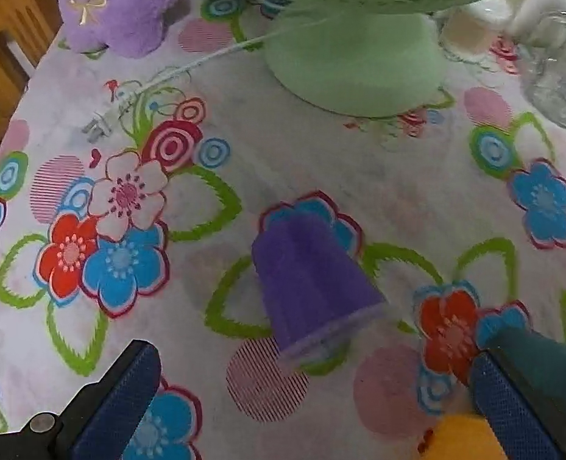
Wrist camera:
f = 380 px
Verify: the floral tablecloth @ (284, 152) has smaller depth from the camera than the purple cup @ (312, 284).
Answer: no
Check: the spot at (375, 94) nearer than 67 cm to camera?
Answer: yes
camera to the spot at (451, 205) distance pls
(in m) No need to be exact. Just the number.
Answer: 0.28
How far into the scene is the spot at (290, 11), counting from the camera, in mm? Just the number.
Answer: 320
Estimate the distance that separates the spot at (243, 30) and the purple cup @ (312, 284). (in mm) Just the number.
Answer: 278
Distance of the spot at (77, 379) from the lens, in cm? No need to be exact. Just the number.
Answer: 23
